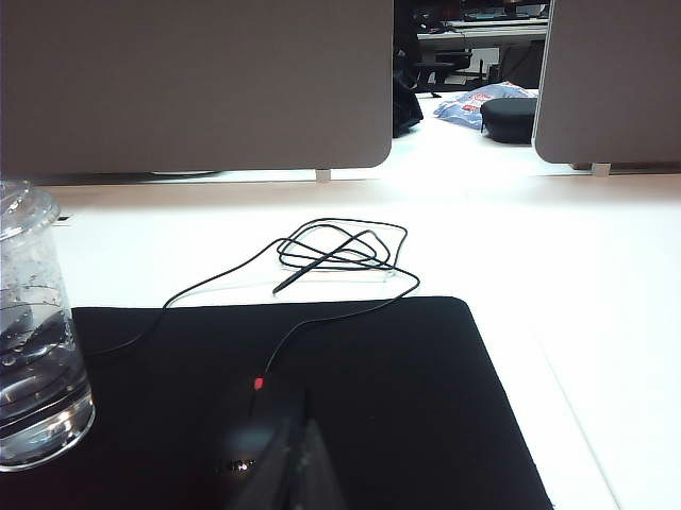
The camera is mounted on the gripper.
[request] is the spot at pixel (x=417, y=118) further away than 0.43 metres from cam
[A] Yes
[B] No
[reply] [A] Yes
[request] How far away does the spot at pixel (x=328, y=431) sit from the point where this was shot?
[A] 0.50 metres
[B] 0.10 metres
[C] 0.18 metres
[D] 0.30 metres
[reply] [D] 0.30 metres
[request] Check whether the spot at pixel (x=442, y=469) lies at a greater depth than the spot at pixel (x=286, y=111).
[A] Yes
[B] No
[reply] [B] No
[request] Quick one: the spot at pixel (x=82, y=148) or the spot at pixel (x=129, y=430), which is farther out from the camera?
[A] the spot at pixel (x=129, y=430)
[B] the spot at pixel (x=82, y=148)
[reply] [B] the spot at pixel (x=82, y=148)
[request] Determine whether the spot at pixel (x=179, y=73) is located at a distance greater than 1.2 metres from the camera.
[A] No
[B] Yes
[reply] [A] No
